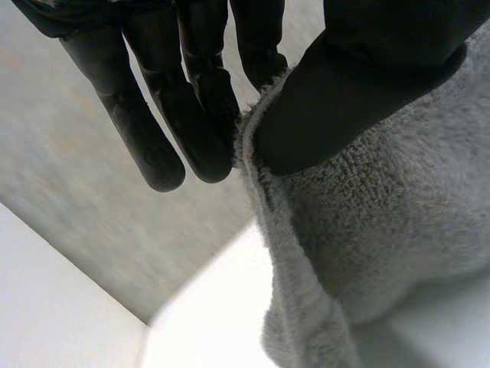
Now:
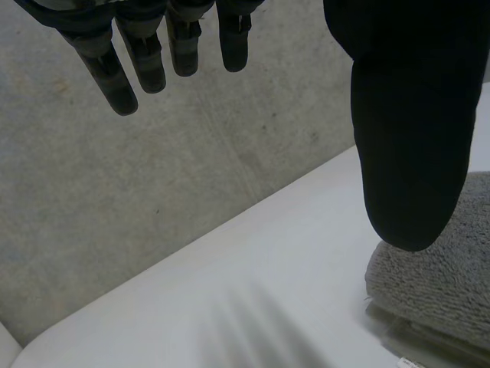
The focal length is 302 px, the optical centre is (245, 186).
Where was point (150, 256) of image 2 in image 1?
[230, 232]
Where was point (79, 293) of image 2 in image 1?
[178, 275]
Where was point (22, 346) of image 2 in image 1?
[147, 325]
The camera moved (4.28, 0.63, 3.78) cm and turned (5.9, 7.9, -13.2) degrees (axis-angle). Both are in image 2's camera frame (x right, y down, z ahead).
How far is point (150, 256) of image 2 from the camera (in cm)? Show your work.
Same point in image 1: (230, 232)
Lens distortion: small
Corrected for the turn = (230, 232) rotated by (-5.9, -7.9, 13.2) degrees = (173, 256)
Parallax in x = 173 − 150 = 23 px
Pixels from centre = 173 − 245 = -72 px
Depth = (focal length × move right − pixels from centre × move ahead) ÷ parallax = (302 × 4.28 − (-72) × 3.78) ÷ 23 = (1292.56 − (-272.16)) ÷ 23 = 1564.72 ÷ 23 = 68.0 cm
